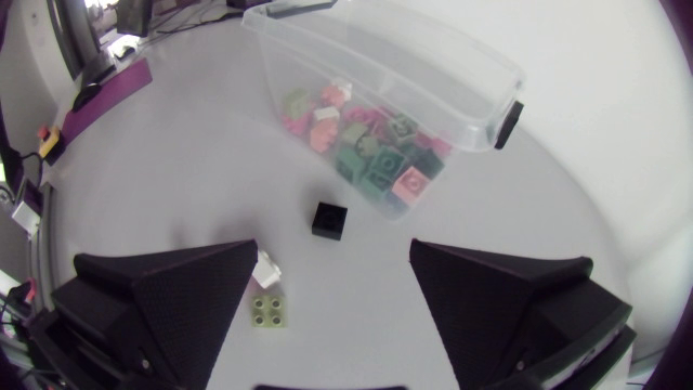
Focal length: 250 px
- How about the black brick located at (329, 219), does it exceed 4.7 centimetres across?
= No.
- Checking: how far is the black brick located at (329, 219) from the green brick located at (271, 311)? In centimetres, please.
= 11.1
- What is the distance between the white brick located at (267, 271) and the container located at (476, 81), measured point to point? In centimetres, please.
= 30.7
